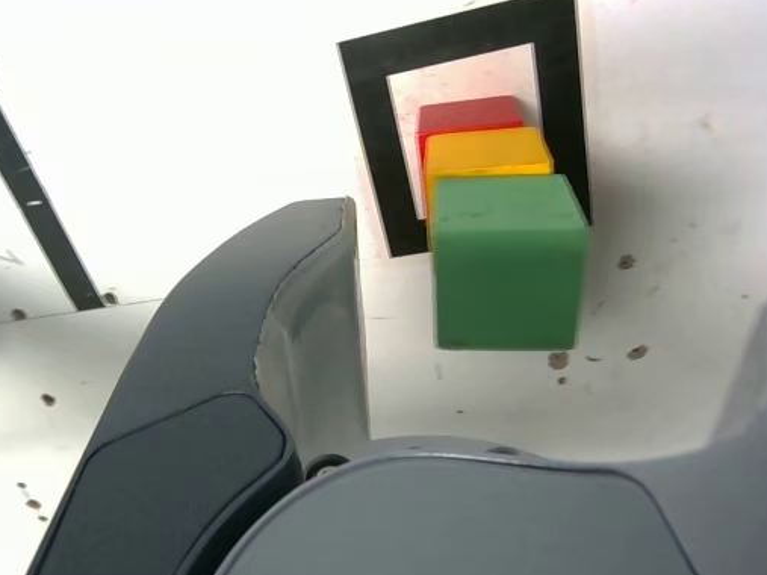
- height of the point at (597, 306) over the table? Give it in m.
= 0.00
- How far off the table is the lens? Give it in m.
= 0.26
